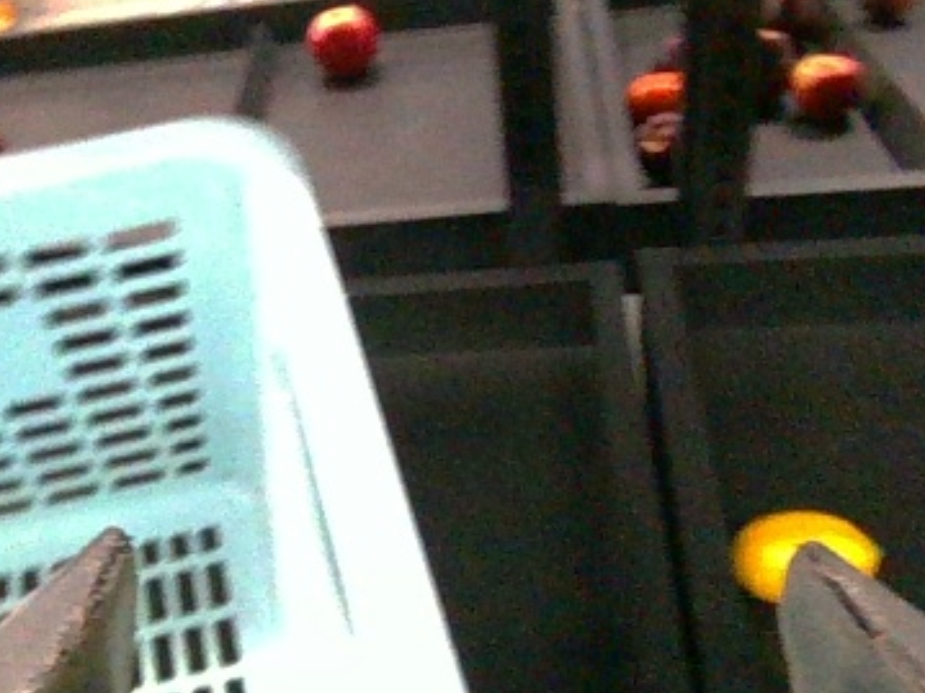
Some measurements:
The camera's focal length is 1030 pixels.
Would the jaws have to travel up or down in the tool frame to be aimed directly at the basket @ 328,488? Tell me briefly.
Move down.
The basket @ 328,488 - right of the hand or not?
No
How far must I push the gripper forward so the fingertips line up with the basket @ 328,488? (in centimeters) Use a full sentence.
In the gripper's forward direction, the gap from the tips to the basket @ 328,488 measures 13.8 cm.
